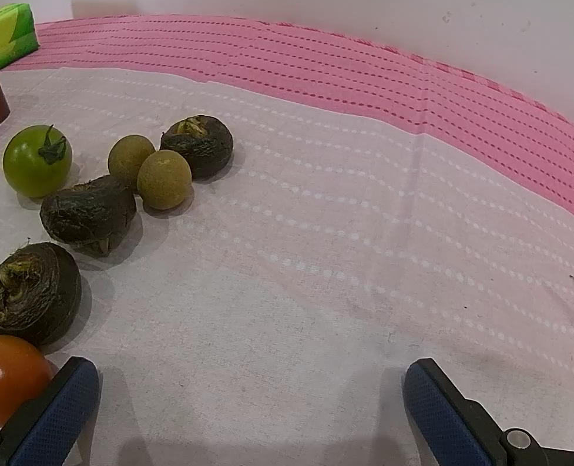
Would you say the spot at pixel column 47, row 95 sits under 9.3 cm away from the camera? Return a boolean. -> False
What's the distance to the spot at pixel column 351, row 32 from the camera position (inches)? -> Approx. 12.2 in
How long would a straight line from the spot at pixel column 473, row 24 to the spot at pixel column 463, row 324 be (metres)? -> Approx. 0.282 m
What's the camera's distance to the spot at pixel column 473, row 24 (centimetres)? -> Approx. 26.0 cm
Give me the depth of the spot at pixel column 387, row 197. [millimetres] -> Approx. 169 mm
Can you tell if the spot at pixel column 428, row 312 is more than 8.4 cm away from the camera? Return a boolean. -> True
